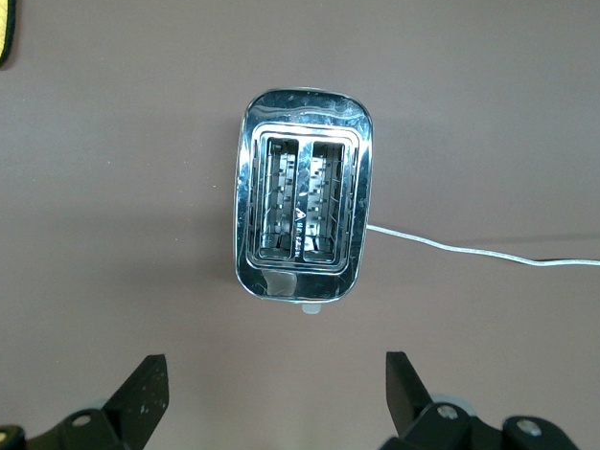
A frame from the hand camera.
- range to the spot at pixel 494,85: 0.583 m
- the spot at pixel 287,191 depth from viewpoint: 0.440 m
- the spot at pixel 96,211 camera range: 0.604 m
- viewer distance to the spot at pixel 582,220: 0.617 m
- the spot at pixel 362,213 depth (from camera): 0.432 m
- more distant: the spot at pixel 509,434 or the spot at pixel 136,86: the spot at pixel 136,86
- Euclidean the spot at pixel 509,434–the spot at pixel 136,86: 0.634 m
